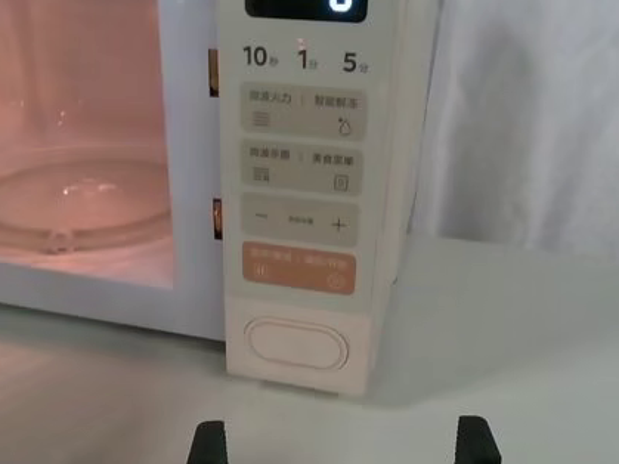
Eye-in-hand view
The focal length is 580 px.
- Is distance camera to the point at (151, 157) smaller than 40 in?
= yes
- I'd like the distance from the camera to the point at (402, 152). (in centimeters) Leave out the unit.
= 32.1
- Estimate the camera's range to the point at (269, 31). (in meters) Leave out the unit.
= 0.253
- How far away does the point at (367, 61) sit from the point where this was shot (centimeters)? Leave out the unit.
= 25.0
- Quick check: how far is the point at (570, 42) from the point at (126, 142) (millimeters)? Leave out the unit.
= 464
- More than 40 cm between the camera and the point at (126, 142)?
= yes
